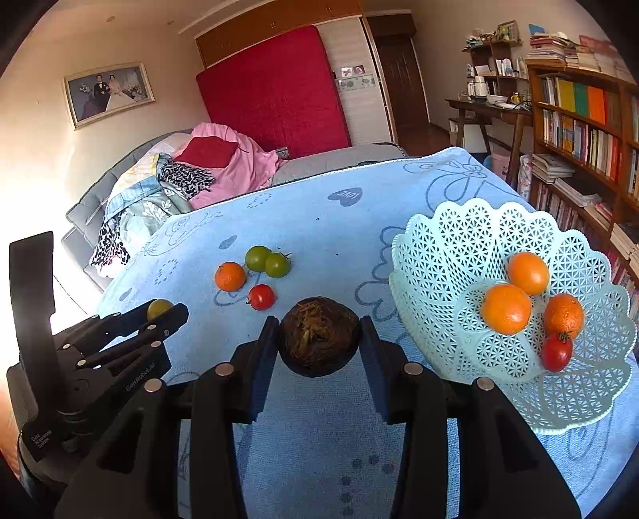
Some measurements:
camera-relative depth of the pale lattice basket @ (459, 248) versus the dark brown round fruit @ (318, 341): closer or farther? farther
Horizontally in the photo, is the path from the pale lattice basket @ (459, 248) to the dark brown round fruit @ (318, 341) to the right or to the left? left
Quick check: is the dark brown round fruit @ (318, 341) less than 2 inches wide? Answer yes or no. yes
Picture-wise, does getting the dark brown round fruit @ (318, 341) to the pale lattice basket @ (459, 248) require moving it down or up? up
